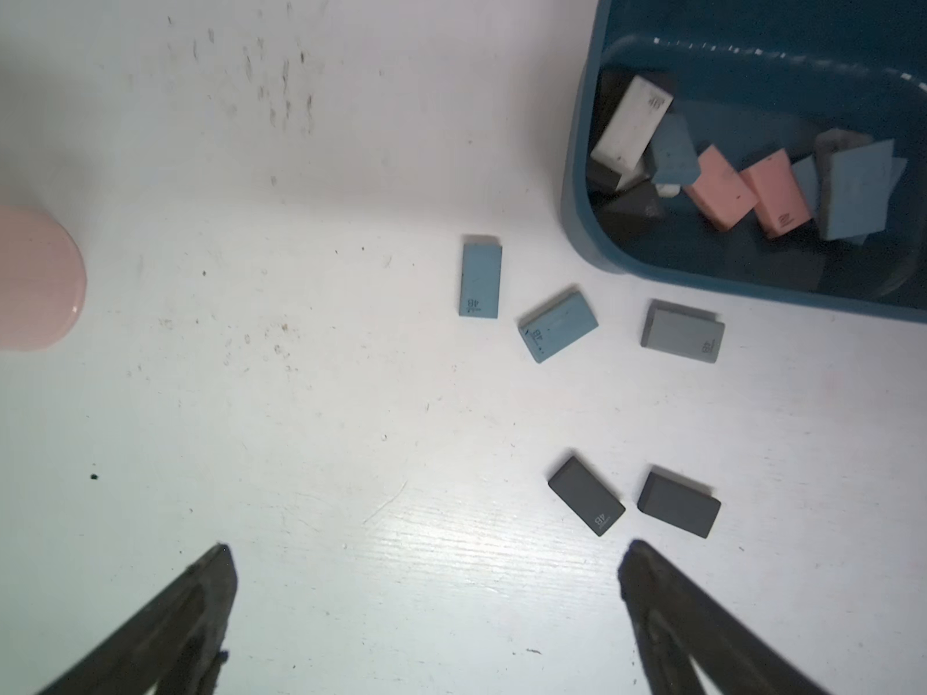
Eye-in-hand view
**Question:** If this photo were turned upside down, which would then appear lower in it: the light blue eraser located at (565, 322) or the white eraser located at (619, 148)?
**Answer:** the white eraser

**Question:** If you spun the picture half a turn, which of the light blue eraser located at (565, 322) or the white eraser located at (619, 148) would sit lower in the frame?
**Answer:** the white eraser

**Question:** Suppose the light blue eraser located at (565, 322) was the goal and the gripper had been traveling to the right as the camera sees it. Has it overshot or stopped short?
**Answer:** stopped short

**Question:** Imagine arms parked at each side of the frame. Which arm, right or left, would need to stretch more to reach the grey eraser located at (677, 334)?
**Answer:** left

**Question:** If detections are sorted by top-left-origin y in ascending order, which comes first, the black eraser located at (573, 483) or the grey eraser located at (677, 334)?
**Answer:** the grey eraser

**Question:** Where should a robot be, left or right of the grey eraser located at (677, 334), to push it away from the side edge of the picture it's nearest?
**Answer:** right

